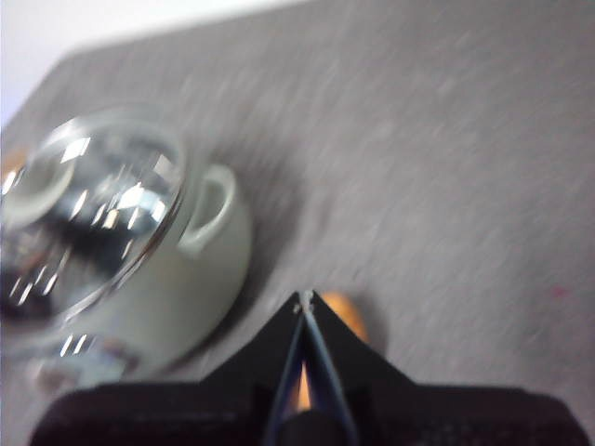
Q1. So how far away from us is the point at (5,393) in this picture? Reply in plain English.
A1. 0.454 m.

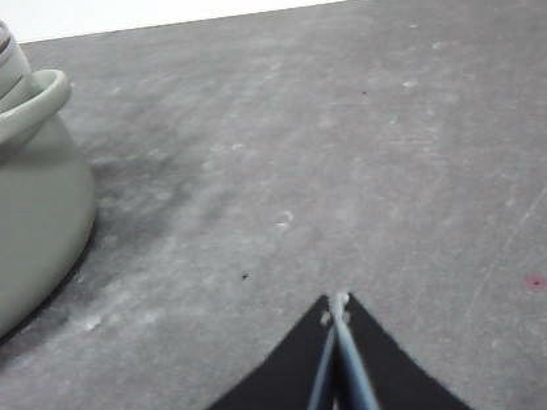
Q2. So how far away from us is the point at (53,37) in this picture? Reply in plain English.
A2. 0.938 m.

